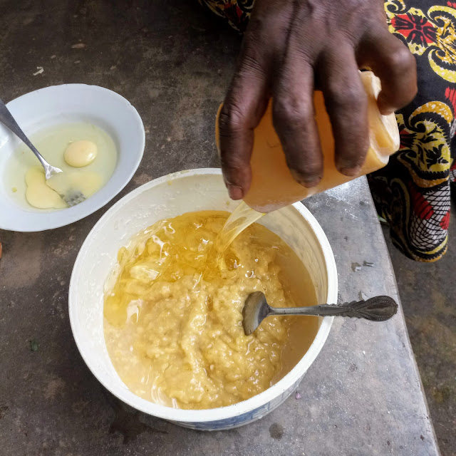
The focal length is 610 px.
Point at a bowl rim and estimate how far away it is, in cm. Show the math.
Location: (220, 410)
Edges: (68, 309), (327, 337)
Apparent size = sqrt((327 - 68)^2 + (337 - 309)^2) = 261 px
Physical size: about 22.6 cm
Depth = focal length * physical size / apparent size = 610 * 22.6 / 261 = 52.8 cm
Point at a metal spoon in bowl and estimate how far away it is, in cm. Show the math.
Location: (345, 308)
Edges: (242, 311), (396, 308)
Apparent size = sqrt((396 - 242)^2 + (311 - 308)^2) = 154 px
Physical size: about 14.3 cm
Depth = focal length * physical size / apparent size = 610 * 14.3 / 154 = 56.6 cm
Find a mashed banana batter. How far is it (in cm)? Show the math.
Location: (199, 313)
Edges: (112, 360), (298, 260)
Apparent size = sqrt((298 - 112)^2 + (360 - 260)^2) = 211 px
Physical size: about 22.3 cm
Depth = focal length * physical size / apparent size = 610 * 22.3 / 211 = 64.5 cm
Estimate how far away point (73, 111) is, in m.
0.863
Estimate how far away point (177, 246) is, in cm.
71.7
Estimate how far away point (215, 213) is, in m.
0.721
